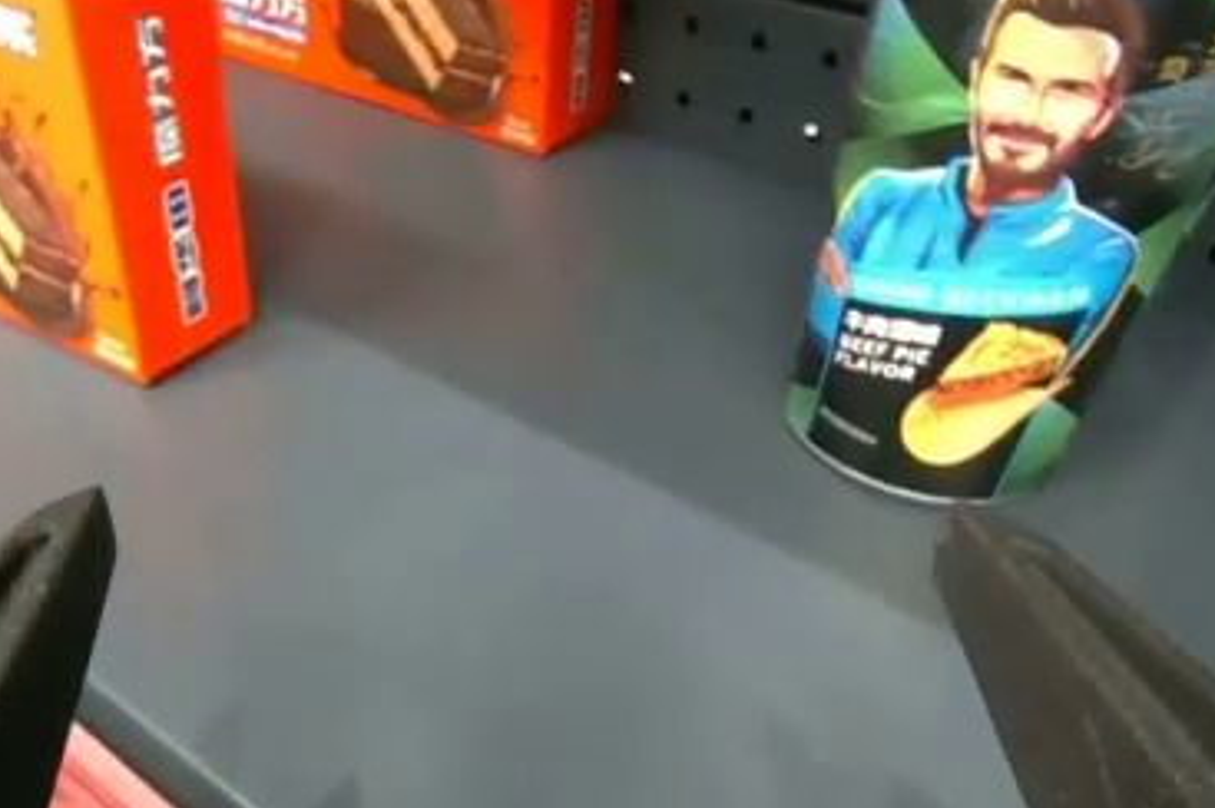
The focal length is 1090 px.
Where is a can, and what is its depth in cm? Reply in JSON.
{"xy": [1061, 87], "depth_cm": 19.7}
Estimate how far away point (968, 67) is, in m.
0.20
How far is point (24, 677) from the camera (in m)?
0.10
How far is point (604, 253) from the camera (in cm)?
35.9
